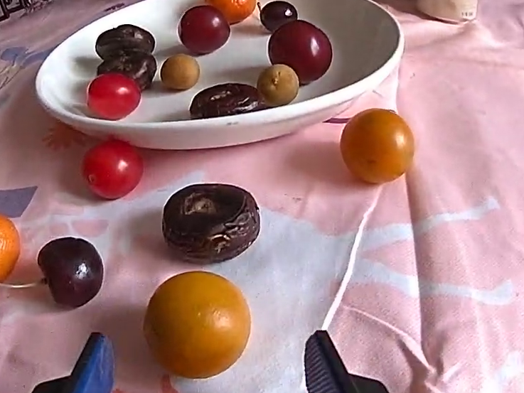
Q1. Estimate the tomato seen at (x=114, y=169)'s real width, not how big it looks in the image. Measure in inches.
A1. Probably around 1.2 in.

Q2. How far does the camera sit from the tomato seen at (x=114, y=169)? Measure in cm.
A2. That's 21.5 cm.

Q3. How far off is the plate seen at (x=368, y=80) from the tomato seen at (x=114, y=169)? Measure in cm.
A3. About 13.7 cm, straight-line.

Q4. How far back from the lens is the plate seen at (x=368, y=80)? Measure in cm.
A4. I'd estimate 20.5 cm.

